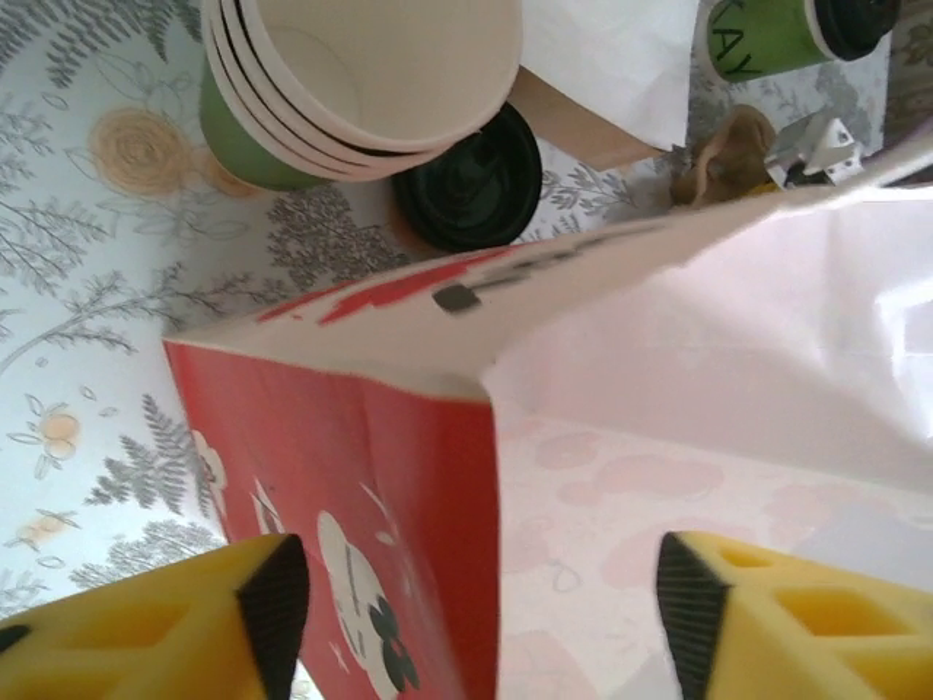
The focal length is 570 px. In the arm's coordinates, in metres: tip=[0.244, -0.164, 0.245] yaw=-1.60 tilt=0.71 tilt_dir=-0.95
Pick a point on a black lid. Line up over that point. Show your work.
Black lid: pixel (468, 200)
Going straight down, the gripper lands at: (220, 403)
Offset right in the picture ≈ 0.137 m
Offset up in the picture ≈ 0.111 m
Picture right, in the arm's axes = (cos(yaw), sin(yaw)) = (cos(-1.60), sin(-1.60)) = (-0.029, -1.000)
Picture up, in the arm's axes = (-sin(yaw), cos(yaw)) = (1.000, -0.029)
Move = offset right × picture right + offset up × picture up = 0.137 × (-0.029, -1.000) + 0.111 × (1.000, -0.029) = (0.107, -0.140) m
Target = tip + move = (0.244, -0.164) + (0.107, -0.140) = (0.351, -0.304) m
Distance to move = √(0.107² + (-0.140)²) = 0.176 m
Lined up before moving (within 0.02 m)? 0.176 ≥ 0.02, so no
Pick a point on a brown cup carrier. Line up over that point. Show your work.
Brown cup carrier: pixel (726, 171)
Going straight down, the gripper lands at: (220, 403)
Offset right in the picture ≈ 0.370 m
Offset up in the picture ≈ 0.156 m
Picture right, in the arm's axes = (cos(yaw), sin(yaw)) = (cos(-1.60), sin(-1.60)) = (-0.029, -1.000)
Picture up, in the arm's axes = (-sin(yaw), cos(yaw)) = (1.000, -0.029)
Move = offset right × picture right + offset up × picture up = 0.370 × (-0.029, -1.000) + 0.156 × (1.000, -0.029) = (0.145, -0.375) m
Target = tip + move = (0.244, -0.164) + (0.145, -0.375) = (0.389, -0.539) m
Distance to move = √(0.145² + (-0.375)²) = 0.402 m
Lined up before moving (within 0.02 m)? 0.402 ≥ 0.02, so no
